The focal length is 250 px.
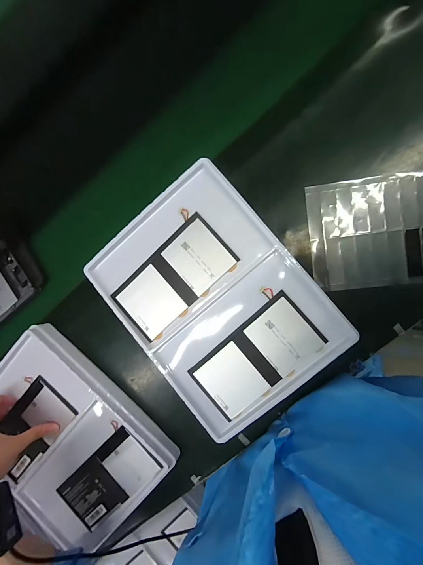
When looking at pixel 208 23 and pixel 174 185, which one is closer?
pixel 174 185

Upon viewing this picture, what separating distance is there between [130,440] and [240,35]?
70.1 cm

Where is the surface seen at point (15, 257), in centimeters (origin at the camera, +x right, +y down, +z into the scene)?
(-35.0, -3.9, 47.2)

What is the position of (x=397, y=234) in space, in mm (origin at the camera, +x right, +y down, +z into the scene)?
(271, -66, 359)

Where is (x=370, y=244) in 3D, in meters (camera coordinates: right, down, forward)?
(0.233, -0.052, 0.363)

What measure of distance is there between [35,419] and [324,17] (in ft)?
2.607

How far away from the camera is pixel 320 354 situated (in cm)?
32.0

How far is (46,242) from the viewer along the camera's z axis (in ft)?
1.540

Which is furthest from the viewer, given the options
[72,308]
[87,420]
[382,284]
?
[72,308]

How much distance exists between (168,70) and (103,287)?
1.331 feet

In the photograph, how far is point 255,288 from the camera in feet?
1.115

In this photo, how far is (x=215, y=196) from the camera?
0.355 metres

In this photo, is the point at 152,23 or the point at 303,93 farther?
the point at 152,23

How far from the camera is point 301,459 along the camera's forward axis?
235 millimetres

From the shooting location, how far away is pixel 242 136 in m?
0.416

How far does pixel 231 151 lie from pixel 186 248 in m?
0.181

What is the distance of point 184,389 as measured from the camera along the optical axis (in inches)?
13.52

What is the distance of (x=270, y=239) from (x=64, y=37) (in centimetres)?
51.3

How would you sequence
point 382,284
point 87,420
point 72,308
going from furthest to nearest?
point 72,308 > point 87,420 > point 382,284

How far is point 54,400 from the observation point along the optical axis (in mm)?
406

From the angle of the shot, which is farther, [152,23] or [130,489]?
[152,23]

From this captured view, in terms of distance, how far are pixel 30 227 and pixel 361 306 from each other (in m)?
0.576

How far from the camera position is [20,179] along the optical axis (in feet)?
1.595
